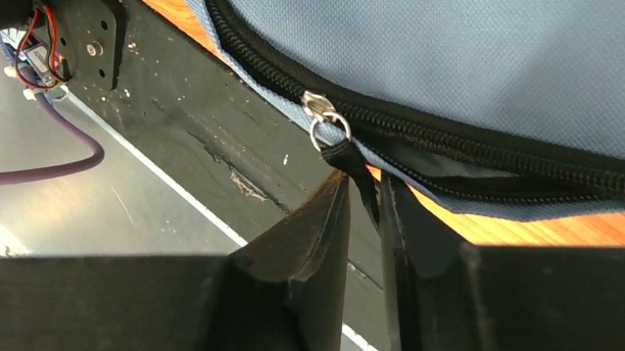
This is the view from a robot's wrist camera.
Please determine whether the black zip at (584, 176) is within 0.1 m of the gripper's fingertips in straight-line distance.
Answer:
Yep
would sliding the gripper to the right take it further from the bag at (536, 35)?
Answer:
Nope
Is the black zip at (584, 176) located up or down from the bag at (536, 35), as seen in the picture?
Answer:
down
